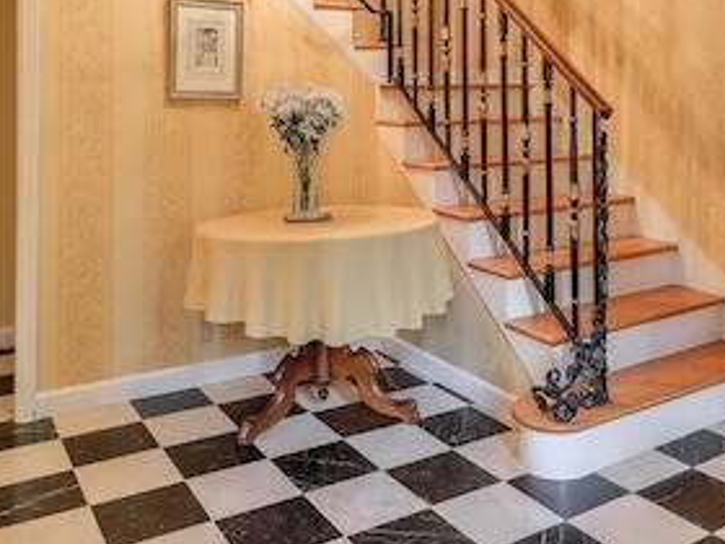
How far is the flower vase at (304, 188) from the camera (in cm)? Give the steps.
Edges: (307, 144), (307, 223)
Real size ~ 31.6 cm
Size in the image = 223 - 144 = 79 px
Focal length ~ 810 px
Depth = focal length * real size / size in the image = 810 * 31.6 / 79 = 324.0 cm
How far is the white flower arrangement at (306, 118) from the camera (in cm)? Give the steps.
Edges: (258, 108), (345, 108)
Real size ~ 33.3 cm
Size in the image = 345 - 258 = 87 px
Depth = focal length * real size / size in the image = 810 * 33.3 / 87 = 310.0 cm
